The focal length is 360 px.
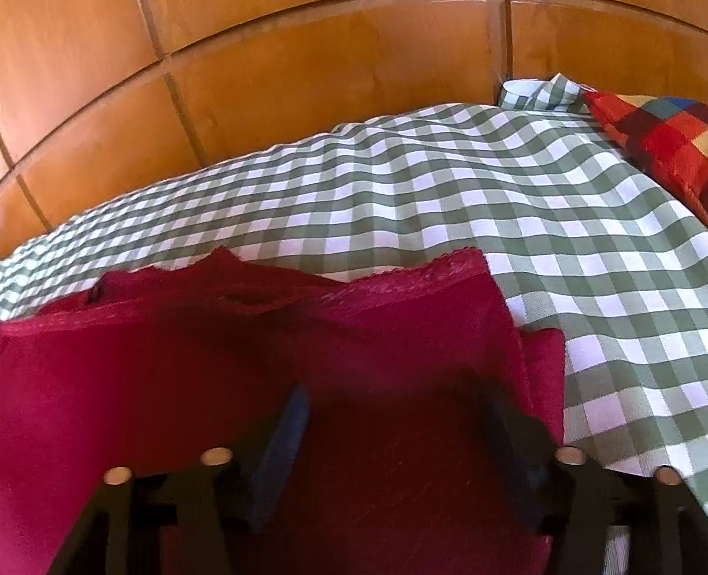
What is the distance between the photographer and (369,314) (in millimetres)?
145

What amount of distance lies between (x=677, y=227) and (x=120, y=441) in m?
0.319

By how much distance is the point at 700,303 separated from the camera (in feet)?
0.420

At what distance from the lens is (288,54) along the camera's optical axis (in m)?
0.340

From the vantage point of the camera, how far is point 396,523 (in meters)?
0.094

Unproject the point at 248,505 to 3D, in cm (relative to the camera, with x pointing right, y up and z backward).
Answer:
(-2.5, -4.8, -6.7)

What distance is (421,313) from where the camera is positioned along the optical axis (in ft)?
0.462

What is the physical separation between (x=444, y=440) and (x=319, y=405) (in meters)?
0.047

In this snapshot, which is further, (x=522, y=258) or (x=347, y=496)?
(x=522, y=258)

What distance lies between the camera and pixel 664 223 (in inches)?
6.17

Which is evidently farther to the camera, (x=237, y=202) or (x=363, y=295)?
(x=237, y=202)

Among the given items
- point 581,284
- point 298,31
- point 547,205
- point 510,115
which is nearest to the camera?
point 581,284

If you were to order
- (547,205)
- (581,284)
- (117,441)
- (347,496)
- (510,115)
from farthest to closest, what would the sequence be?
(510,115) > (547,205) > (581,284) > (117,441) > (347,496)

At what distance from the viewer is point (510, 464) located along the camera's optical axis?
0.255ft

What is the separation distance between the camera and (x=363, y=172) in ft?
0.869

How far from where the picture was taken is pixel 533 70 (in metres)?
0.333

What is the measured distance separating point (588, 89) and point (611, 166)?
154 millimetres

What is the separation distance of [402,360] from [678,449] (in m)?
0.119

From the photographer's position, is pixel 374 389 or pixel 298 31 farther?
pixel 298 31

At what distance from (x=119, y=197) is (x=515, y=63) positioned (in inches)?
20.53

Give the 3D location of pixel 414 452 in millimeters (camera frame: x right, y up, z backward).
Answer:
(19, -55, -109)

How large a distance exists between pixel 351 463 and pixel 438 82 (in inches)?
15.76

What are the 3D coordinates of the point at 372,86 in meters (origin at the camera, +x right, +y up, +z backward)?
(0.016, 0.232, -0.368)
